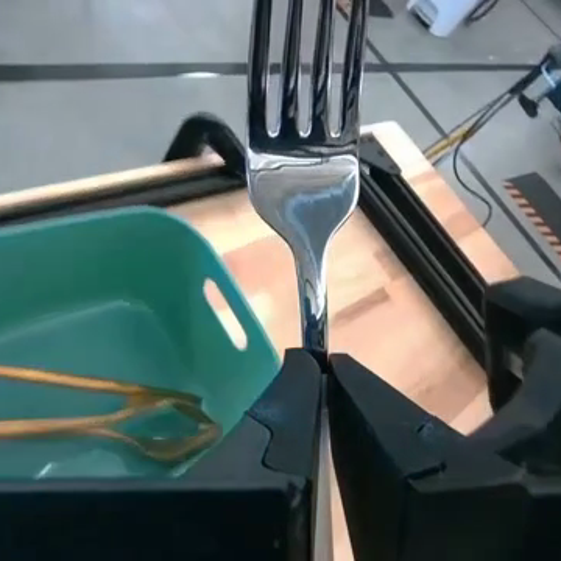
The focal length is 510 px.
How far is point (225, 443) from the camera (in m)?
0.066
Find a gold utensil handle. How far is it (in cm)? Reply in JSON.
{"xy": [17, 373], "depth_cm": 24.6}
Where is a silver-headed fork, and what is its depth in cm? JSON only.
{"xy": [301, 155], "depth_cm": 10.4}
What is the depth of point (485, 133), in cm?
312.0
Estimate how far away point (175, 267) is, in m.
0.315
